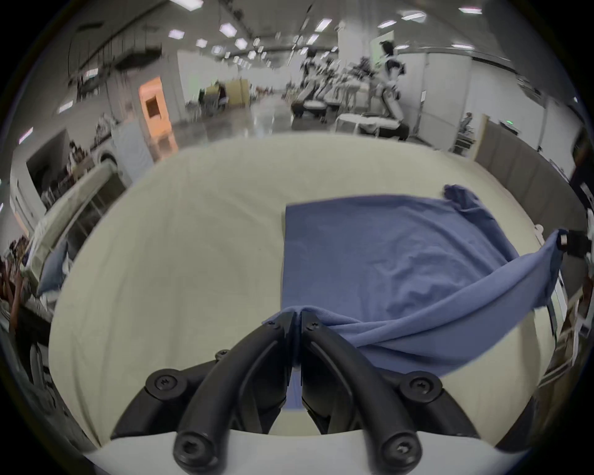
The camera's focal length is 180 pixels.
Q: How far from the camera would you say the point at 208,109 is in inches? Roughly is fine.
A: 173 in.
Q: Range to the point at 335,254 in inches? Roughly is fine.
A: 10 in.
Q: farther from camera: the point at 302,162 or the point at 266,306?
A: The point at 302,162.
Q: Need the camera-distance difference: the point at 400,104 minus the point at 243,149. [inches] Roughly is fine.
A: 77 in.
